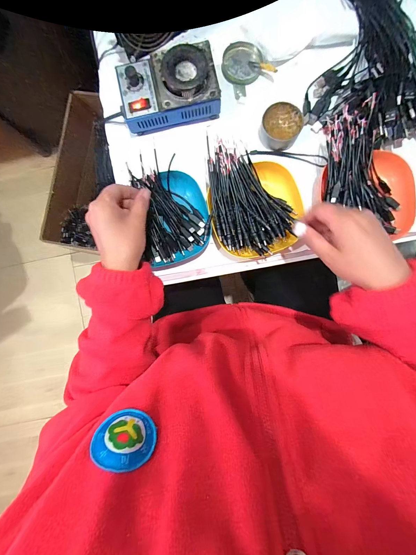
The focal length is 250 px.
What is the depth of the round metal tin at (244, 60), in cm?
41.1
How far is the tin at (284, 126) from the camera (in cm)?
39.1
